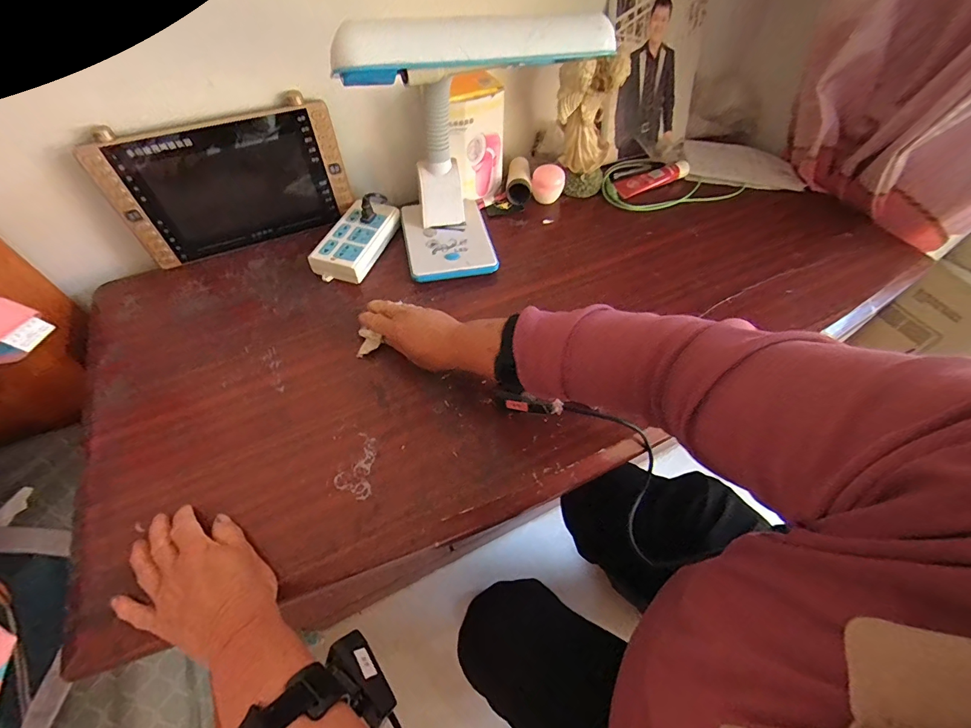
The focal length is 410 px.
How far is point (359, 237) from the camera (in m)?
0.614
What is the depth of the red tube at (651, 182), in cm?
74.0
